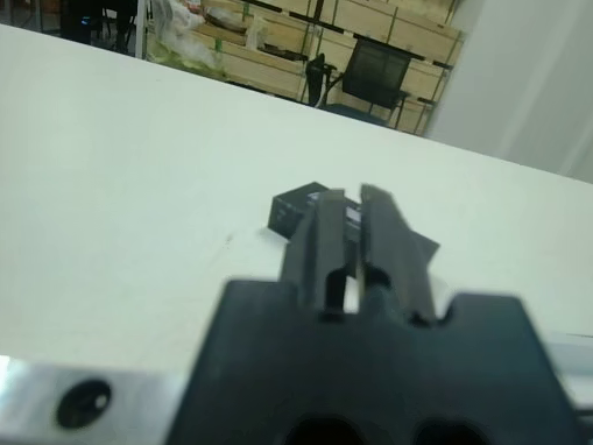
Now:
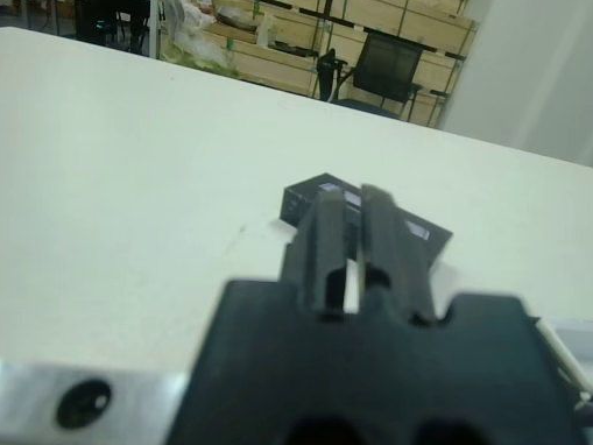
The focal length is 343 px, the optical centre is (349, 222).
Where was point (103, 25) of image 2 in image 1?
[88, 21]
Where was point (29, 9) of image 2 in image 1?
[12, 3]
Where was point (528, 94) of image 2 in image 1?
[512, 105]
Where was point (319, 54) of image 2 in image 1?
[309, 58]
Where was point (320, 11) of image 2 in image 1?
[311, 15]
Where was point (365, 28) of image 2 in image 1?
[354, 34]
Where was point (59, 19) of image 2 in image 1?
[43, 14]
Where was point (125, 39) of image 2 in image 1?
[110, 36]
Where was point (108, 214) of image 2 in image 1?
[91, 221]
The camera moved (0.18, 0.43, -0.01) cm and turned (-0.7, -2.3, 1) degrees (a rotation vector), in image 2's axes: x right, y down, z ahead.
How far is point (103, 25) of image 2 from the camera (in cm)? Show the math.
Match in image 1: (88, 21)
Lens distortion: small
Without the rotation = (88, 21) rotated by (0.7, 2.3, -1) degrees = (104, 26)
Parallax in x = 104 - 103 = 1 px, too small to triangulate
Estimated depth ~ 306.6 cm
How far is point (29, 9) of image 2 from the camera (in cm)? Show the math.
Match in image 1: (12, 3)
Lens distortion: too large to triangulate
Estimated depth ~ 285.0 cm
